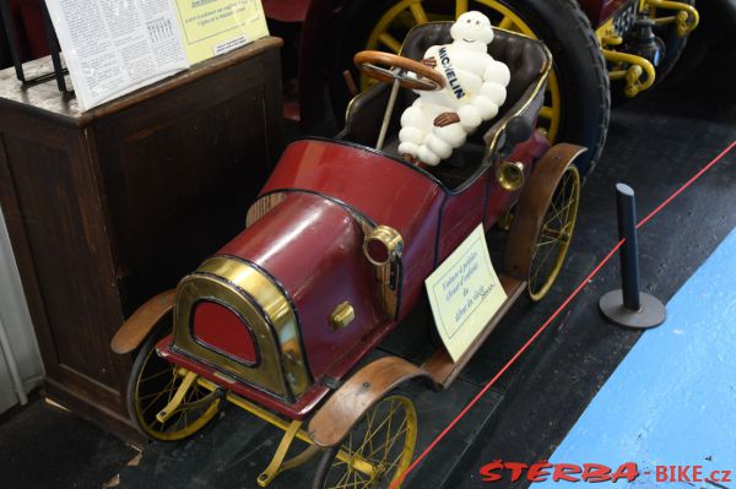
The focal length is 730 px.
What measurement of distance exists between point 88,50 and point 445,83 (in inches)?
34.7

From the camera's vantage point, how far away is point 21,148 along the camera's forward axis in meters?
1.65

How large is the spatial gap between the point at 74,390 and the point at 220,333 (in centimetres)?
72

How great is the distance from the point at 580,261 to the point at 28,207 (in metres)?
1.79

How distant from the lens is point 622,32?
3041mm

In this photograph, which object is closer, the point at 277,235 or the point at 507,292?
the point at 277,235

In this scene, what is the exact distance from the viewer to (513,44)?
2.21m

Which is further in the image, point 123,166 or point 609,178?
point 609,178

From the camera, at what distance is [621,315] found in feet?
8.03

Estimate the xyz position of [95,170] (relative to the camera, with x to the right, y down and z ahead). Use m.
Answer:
(-0.58, -0.16, 1.54)

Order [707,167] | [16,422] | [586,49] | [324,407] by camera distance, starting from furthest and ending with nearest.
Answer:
[707,167] > [586,49] > [16,422] > [324,407]

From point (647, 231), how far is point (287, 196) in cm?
180

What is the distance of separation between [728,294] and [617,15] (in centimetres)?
118

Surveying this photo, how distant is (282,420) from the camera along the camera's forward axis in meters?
1.69

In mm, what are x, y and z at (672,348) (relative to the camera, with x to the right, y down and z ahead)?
(961, 329, 2301)

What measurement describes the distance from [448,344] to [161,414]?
0.71m

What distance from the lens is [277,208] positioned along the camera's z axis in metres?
1.68

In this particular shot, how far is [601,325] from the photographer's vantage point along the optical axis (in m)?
2.44

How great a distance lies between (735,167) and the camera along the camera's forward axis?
3410mm

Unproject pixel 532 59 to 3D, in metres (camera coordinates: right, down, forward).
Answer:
(0.49, -0.55, 2.18)

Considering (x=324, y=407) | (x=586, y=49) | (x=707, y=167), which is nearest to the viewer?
(x=324, y=407)

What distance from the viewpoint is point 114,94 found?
1.53 metres

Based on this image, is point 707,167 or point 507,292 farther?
point 707,167
